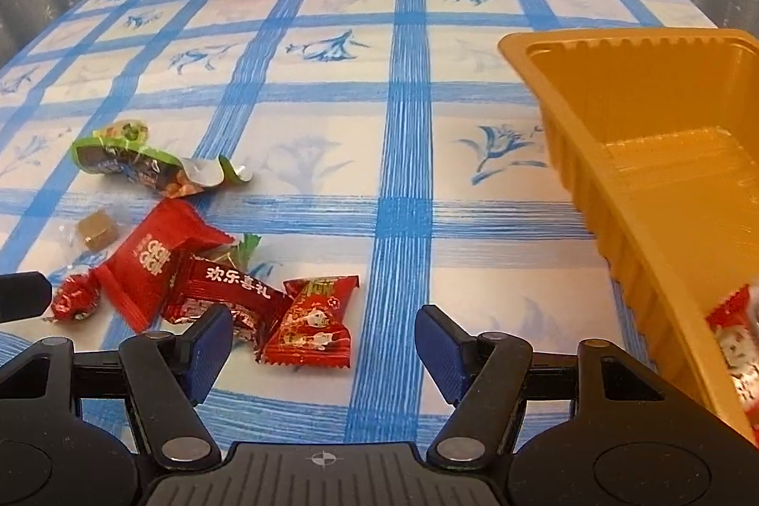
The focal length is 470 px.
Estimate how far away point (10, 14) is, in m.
0.862
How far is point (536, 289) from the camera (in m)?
0.192
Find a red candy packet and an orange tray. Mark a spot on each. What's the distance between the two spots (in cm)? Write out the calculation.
Red candy packet: at (311, 335), depth ≈ 17.8 cm
Orange tray: at (687, 143), depth ≈ 23.4 cm
Difference across the image ≈ 25.6 cm
Depth difference = 23.4 - 17.8 = 5.6 cm
Distance = √(difference across the image² + depth difference²) = √(25.6² + 5.6²) = 26.2 cm
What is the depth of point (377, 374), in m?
0.178
